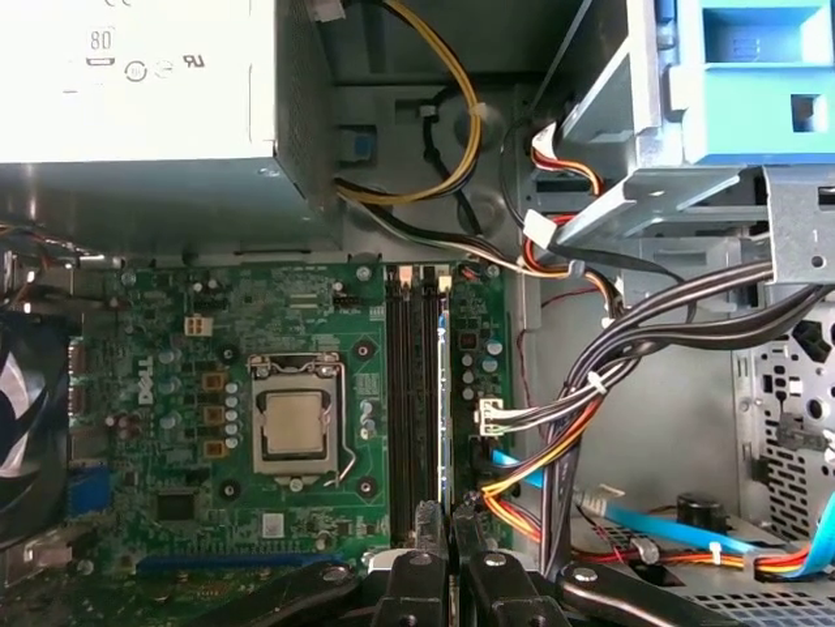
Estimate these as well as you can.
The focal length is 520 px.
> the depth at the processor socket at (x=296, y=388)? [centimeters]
28.3
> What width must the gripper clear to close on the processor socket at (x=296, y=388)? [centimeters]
5.0
